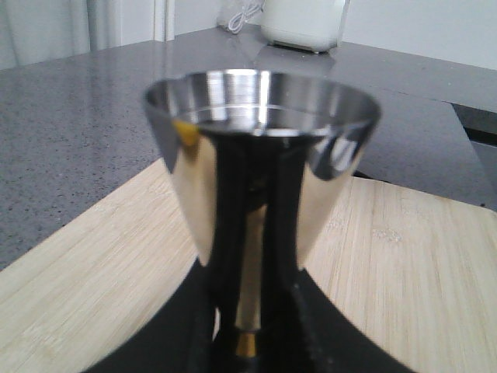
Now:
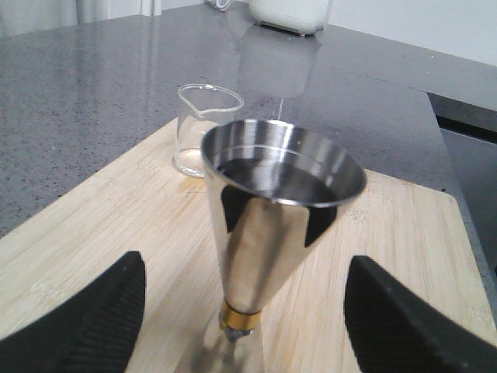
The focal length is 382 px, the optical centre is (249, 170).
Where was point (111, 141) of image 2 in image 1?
[121, 165]
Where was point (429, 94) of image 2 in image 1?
[453, 105]
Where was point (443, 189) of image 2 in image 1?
[483, 205]
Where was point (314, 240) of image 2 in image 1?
moved
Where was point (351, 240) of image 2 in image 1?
[387, 266]
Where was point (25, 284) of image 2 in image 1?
[17, 329]
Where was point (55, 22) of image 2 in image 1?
[68, 51]
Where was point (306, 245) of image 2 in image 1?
moved
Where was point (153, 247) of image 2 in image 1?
[163, 280]
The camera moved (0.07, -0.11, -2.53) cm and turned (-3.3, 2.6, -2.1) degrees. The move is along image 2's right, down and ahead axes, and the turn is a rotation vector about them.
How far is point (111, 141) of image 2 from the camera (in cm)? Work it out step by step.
Match in image 1: (121, 165)
Lens distortion: small
With the camera's turn undone = (121, 165) rotated by (3.3, -2.6, 2.1) degrees = (102, 138)
Parallax in x = 102 - 111 = -9 px, too small to triangulate
Depth ≈ 36.2 cm
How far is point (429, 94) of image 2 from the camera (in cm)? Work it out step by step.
Match in image 1: (453, 105)
Lens distortion: small
With the camera's turn undone = (453, 105) rotated by (3.3, -2.6, 2.1) degrees = (436, 91)
Parallax in x = 436 - 429 = 7 px, too small to triangulate
Depth ≈ 75.1 cm
